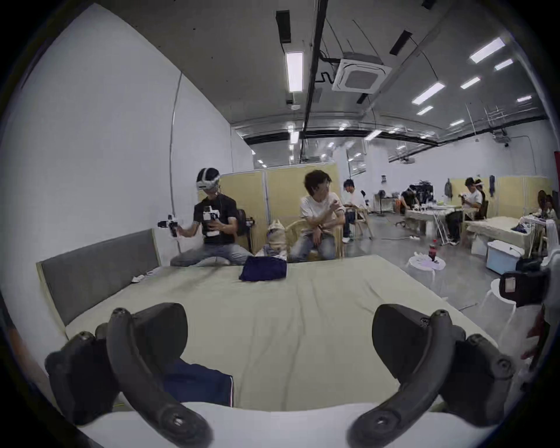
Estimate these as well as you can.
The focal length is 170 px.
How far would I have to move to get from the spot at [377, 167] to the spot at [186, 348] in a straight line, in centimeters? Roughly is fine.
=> 864
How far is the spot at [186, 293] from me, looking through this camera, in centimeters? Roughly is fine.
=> 86
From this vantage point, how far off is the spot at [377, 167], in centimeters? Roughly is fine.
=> 674
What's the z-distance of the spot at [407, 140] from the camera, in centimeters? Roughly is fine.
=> 589
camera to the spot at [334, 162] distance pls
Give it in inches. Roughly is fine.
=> 79
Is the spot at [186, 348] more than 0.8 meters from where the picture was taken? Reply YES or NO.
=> NO
